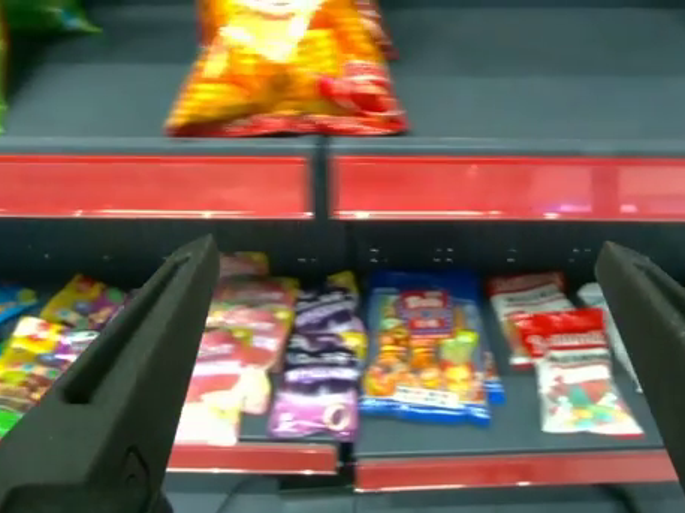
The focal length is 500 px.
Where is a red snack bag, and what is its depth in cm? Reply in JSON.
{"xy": [563, 335], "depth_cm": 58.7}
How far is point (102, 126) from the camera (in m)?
0.293
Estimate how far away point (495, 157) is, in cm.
27.8
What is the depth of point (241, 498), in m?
0.782
